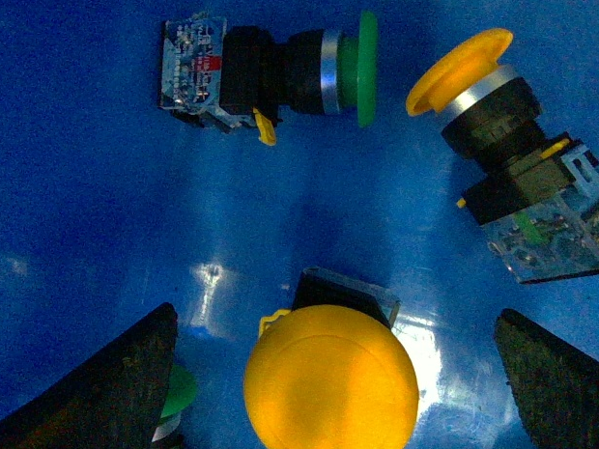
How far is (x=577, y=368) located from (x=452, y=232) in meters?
0.08

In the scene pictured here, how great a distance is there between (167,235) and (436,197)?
116mm

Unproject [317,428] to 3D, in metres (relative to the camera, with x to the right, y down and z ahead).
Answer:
(0.004, 0.043, 0.079)

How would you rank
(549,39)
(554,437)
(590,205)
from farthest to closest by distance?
1. (549,39)
2. (590,205)
3. (554,437)

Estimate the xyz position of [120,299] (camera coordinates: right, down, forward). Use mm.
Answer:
(-81, 34, 172)

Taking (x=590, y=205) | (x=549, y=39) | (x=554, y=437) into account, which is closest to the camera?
(x=554, y=437)

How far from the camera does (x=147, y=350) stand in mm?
81

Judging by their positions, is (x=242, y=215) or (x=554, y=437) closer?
(x=554, y=437)

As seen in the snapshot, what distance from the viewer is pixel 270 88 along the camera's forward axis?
136 millimetres

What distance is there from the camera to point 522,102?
0.12 m

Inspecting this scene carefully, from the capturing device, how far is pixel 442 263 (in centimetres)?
15.4

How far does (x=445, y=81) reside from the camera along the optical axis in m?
0.12

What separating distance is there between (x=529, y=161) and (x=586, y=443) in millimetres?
75

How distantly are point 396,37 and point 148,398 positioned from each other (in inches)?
6.04

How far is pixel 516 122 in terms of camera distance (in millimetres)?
116

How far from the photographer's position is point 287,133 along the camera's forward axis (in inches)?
6.49

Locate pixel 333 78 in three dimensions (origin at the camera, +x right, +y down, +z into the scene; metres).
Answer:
(0.011, -0.047, 0.126)

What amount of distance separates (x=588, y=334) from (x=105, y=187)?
20.8 cm

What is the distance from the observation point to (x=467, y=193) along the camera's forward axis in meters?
0.13

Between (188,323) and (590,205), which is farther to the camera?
(188,323)

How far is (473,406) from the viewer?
0.15m

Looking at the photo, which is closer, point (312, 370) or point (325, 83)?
point (312, 370)
